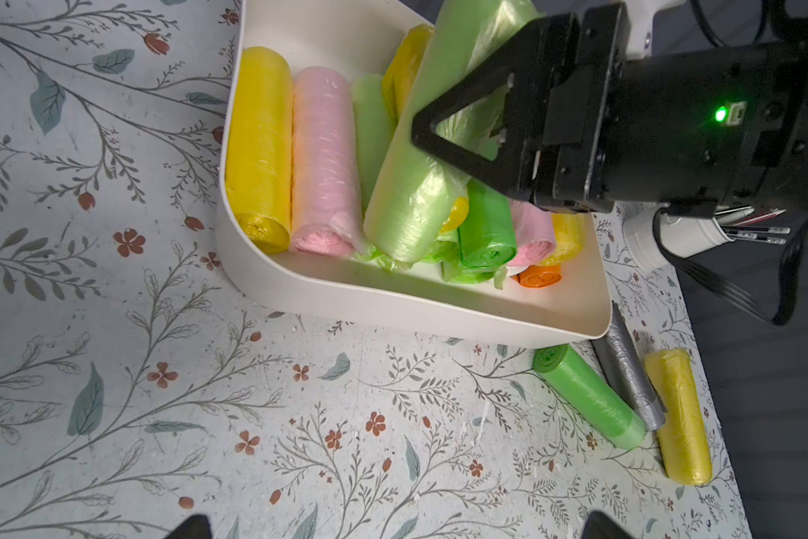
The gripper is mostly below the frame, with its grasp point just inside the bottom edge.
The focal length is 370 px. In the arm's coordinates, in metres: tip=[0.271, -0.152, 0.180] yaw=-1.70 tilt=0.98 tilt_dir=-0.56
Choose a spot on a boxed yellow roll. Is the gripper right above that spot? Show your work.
Boxed yellow roll: pixel (258, 149)
Going straight down, the gripper lands at: (247, 504)
Gap right in the picture: about -0.032 m (measured parallel to the ground, though from here the point appears right of the landing spot)
Gap up in the picture: about 0.195 m
Picture right, in the arm's axes = (cos(yaw), sin(yaw)) = (cos(-1.70), sin(-1.70)) = (-0.129, -0.992)
Picture up, in the arm's axes = (-sin(yaw), cos(yaw)) = (0.992, -0.129)
Move = gap right * picture right + gap up * picture up = -0.032 * (-0.129, -0.992) + 0.195 * (0.992, -0.129) = (0.198, 0.007) m
Target = tip + move = (0.271, -0.152) + (0.198, 0.007) = (0.469, -0.145) m
Distance to move = sqrt(0.198^2 + 0.007^2) = 0.198 m
Lined up (within 0.02 m)? 0.198 >= 0.02, so no
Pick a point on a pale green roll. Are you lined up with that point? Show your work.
Pale green roll: pixel (414, 208)
Going straight down, the gripper lands at: (247, 504)
Gap right in the picture: about 0.054 m
Gap up in the picture: about 0.156 m
Picture right, in the arm's axes = (cos(yaw), sin(yaw)) = (cos(-1.70), sin(-1.70)) = (-0.129, -0.992)
Picture up, in the arm's axes = (-sin(yaw), cos(yaw)) = (0.992, -0.129)
Move = gap right * picture right + gap up * picture up = 0.054 * (-0.129, -0.992) + 0.156 * (0.992, -0.129) = (0.148, -0.074) m
Target = tip + move = (0.271, -0.152) + (0.148, -0.074) = (0.419, -0.226) m
Distance to move = sqrt(0.148^2 + (-0.074)^2) = 0.165 m
Lined up (within 0.02 m)? 0.165 >= 0.02, so no
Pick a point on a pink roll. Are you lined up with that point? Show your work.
Pink roll: pixel (326, 160)
Going straight down, the gripper lands at: (247, 504)
Gap right in the picture: about 0.012 m
Gap up in the picture: about 0.206 m
Picture right, in the arm's axes = (cos(yaw), sin(yaw)) = (cos(-1.70), sin(-1.70)) = (-0.129, -0.992)
Picture up, in the arm's axes = (-sin(yaw), cos(yaw)) = (0.992, -0.129)
Move = gap right * picture right + gap up * picture up = 0.012 * (-0.129, -0.992) + 0.206 * (0.992, -0.129) = (0.203, -0.038) m
Target = tip + move = (0.271, -0.152) + (0.203, -0.038) = (0.474, -0.190) m
Distance to move = sqrt(0.203^2 + (-0.038)^2) = 0.207 m
Lined up (within 0.02 m)? 0.207 >= 0.02, so no
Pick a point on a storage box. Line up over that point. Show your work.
Storage box: pixel (397, 302)
Going straight down, the gripper lands at: (247, 504)
Gap right in the picture: about 0.061 m
Gap up in the picture: about 0.111 m
Picture right, in the arm's axes = (cos(yaw), sin(yaw)) = (cos(-1.70), sin(-1.70)) = (-0.129, -0.992)
Picture up, in the arm's axes = (-sin(yaw), cos(yaw)) = (0.992, -0.129)
Move = gap right * picture right + gap up * picture up = 0.061 * (-0.129, -0.992) + 0.111 * (0.992, -0.129) = (0.102, -0.075) m
Target = tip + move = (0.271, -0.152) + (0.102, -0.075) = (0.373, -0.227) m
Distance to move = sqrt(0.102^2 + (-0.075)^2) = 0.127 m
Lined up before the move (within 0.02 m)? 0.127 >= 0.02, so no
